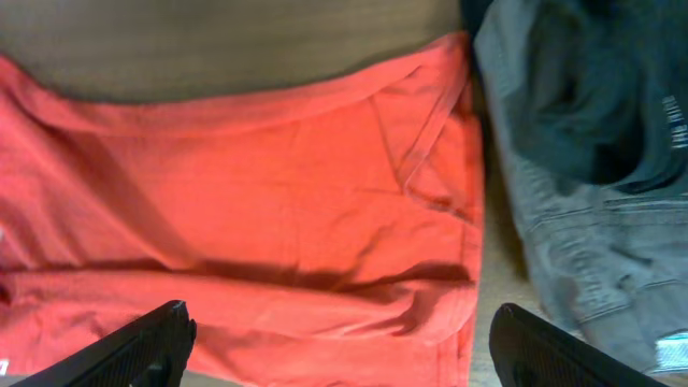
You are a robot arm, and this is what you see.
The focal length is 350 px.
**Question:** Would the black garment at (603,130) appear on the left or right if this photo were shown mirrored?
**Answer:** left

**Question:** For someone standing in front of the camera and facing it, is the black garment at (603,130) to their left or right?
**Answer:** left

